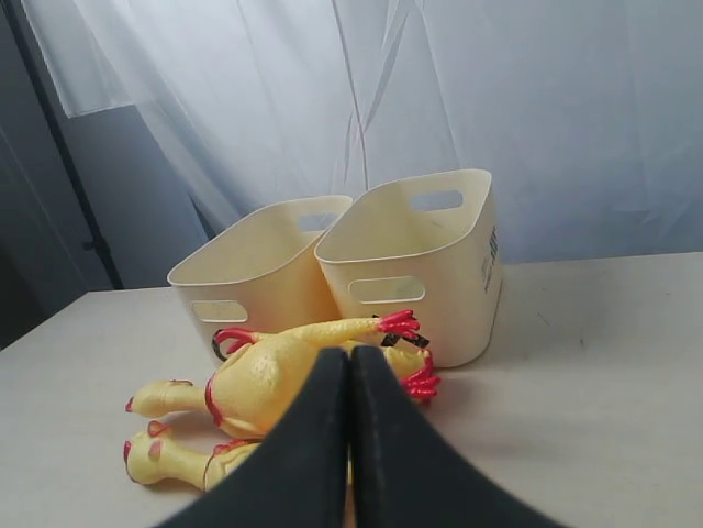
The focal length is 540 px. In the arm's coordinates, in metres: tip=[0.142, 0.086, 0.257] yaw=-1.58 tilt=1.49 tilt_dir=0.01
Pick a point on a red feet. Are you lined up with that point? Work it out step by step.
Red feet: pixel (399, 323)
Spot straight below the gripper: below the picture
Error right in the picture ≈ -0.006 m
Error up in the picture ≈ 0.288 m
Picture right, in the arm's axes = (cos(yaw), sin(yaw)) = (cos(-1.58), sin(-1.58)) = (-0.009, -1.000)
Picture up, in the arm's axes = (-sin(yaw), cos(yaw)) = (1.000, -0.009)
Move = error right × picture right + error up × picture up = -0.006 × (-0.009, -1.000) + 0.288 × (1.000, -0.009) = (0.288, 0.003) m
Goal = tip + move = (0.142, 0.086) + (0.288, 0.003) = (0.430, 0.089) m
Length of the move = √(0.288² + 0.003²) = 0.288 m
Lined up (within 0.02 m)? 0.288 ≥ 0.02, so no
